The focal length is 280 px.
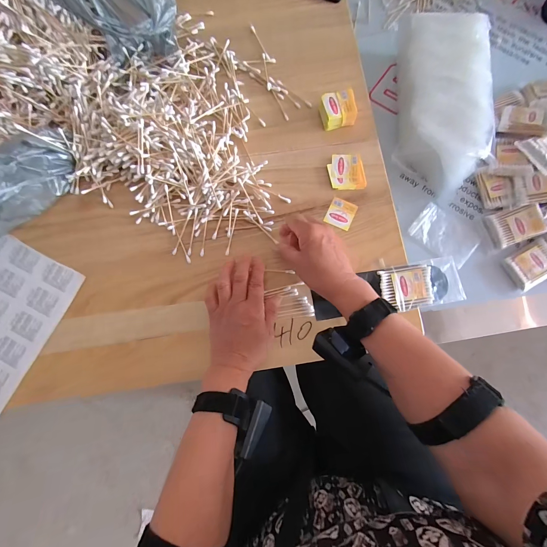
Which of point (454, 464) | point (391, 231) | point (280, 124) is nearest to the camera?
point (454, 464)

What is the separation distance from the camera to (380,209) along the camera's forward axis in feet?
1.358

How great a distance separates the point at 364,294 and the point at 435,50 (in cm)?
41.1

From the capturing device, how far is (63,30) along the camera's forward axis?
438 mm

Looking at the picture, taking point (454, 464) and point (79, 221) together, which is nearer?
point (454, 464)

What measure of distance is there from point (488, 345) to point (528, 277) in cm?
58.6

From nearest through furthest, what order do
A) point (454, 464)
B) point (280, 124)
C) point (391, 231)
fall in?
point (454, 464), point (391, 231), point (280, 124)

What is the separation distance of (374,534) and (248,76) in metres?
0.588

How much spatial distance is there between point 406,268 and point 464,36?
0.373 metres

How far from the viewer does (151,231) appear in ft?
1.404

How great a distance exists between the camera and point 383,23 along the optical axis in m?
0.542

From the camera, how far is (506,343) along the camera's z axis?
0.845 m

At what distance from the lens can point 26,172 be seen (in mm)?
399

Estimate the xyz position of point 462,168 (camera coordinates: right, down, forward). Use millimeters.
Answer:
(284, -156, 411)

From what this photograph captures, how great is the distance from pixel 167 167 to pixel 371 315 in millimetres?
344

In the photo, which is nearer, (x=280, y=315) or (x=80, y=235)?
(x=280, y=315)

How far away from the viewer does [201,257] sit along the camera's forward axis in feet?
1.361

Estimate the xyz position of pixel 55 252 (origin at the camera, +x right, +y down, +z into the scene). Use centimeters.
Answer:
(-31.7, -2.9, 42.9)

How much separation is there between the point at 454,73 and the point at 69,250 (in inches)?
24.70

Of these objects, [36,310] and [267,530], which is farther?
[36,310]

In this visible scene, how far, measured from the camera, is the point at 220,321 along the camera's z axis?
0.364 m

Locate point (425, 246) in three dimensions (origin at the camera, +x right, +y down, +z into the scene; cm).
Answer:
(25.4, -4.2, 45.1)

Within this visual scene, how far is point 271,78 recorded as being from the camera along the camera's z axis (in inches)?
18.15
